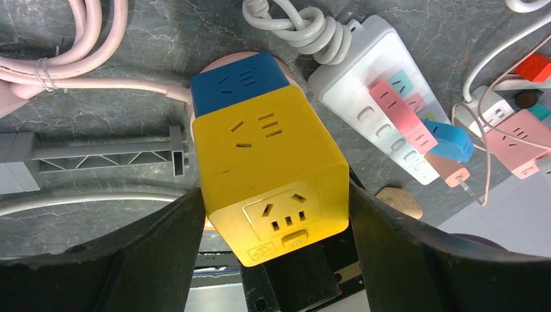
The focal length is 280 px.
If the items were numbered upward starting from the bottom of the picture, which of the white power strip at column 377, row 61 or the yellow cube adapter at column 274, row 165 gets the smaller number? The yellow cube adapter.
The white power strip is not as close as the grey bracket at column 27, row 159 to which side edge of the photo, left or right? Left.
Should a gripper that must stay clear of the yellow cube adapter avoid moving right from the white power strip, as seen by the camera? No.
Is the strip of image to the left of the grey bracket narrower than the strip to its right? Yes.
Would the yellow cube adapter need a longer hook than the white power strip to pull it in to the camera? No.
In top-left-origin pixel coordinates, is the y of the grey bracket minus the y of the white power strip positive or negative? Positive.
